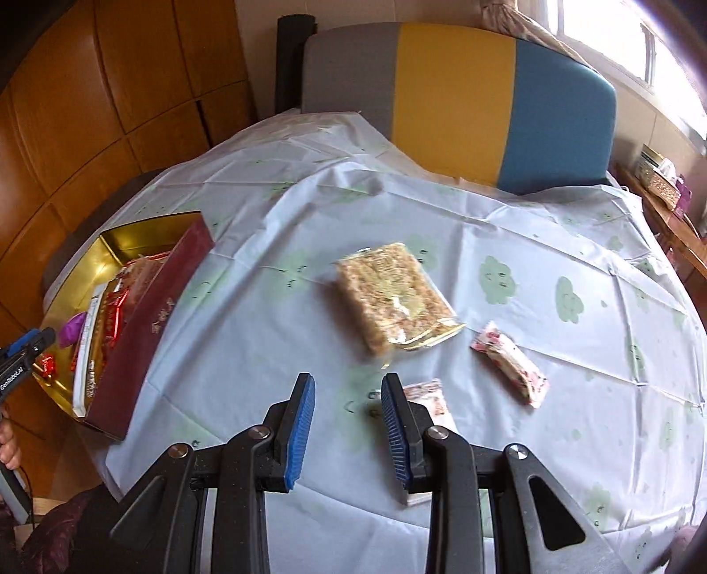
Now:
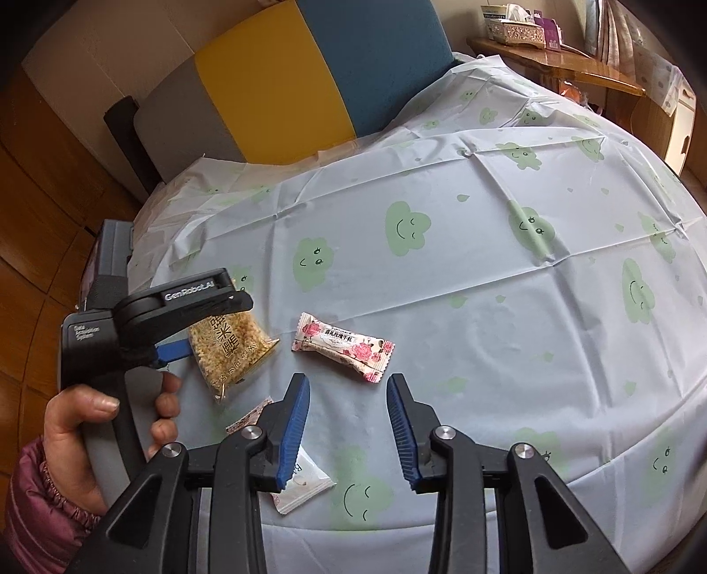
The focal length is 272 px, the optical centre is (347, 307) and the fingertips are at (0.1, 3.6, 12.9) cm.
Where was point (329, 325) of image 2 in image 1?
[514, 344]
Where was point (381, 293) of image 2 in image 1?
[547, 341]
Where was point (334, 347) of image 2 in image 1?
[517, 364]
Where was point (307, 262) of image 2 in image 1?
[492, 278]
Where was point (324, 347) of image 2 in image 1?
[509, 360]
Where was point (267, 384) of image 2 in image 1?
[434, 365]
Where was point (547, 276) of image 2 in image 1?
[633, 390]
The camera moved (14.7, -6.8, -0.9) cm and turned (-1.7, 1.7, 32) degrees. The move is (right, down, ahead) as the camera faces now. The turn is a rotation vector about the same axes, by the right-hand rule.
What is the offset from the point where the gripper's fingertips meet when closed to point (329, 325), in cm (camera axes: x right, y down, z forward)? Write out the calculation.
Match in image 1: (514, 344)
Lens distortion: too large to triangulate
Depth by eye ≈ 21.8 cm
Right of the camera = (x - centre x) * depth / focal length = (329 - 347) * 21.8 / 272 = -1.4 cm
Down from the camera = (y - centre y) * depth / focal length = (325 - 307) * 21.8 / 272 = 1.4 cm
Offset = (right, down, depth) - fingertips = (-1.4, 1.4, 21.8) - (0.1, 3.6, 12.9) = (-1.5, -2.2, 8.9) cm
Between the fingers? no
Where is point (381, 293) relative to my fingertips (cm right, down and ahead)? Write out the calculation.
Match in image 1: (547, 341)
Lens distortion: too large to triangulate
Depth by eye ≈ 22.6 cm
Right of the camera = (x - centre x) * depth / focal length = (381 - 347) * 22.6 / 272 = 2.8 cm
Down from the camera = (y - centre y) * depth / focal length = (293 - 307) * 22.6 / 272 = -1.2 cm
Offset = (right, down, depth) - fingertips = (2.8, -1.2, 22.6) - (0.1, 3.6, 12.9) = (2.7, -4.8, 9.7) cm
Between the fingers? no
